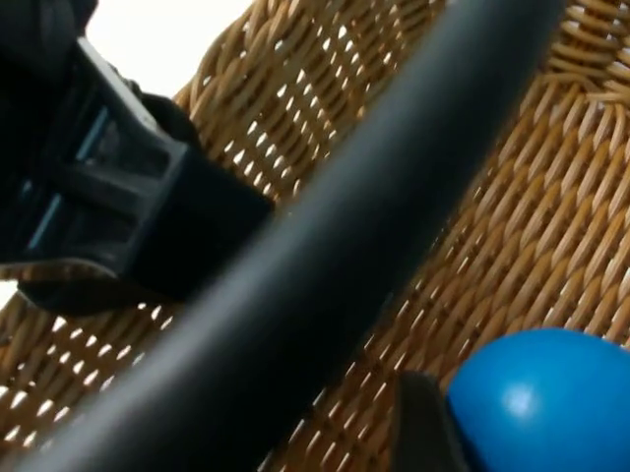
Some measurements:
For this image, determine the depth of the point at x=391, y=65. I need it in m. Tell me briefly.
Along the camera's viewing axis, the point at x=391, y=65 is 0.208 metres out.

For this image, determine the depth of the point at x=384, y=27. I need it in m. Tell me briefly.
Along the camera's viewing axis, the point at x=384, y=27 is 0.205 metres out.

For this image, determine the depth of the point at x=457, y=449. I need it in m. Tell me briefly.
Along the camera's viewing axis, the point at x=457, y=449 is 0.087 metres out.

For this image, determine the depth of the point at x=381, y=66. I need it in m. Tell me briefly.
Along the camera's viewing axis, the point at x=381, y=66 is 0.207 metres out.

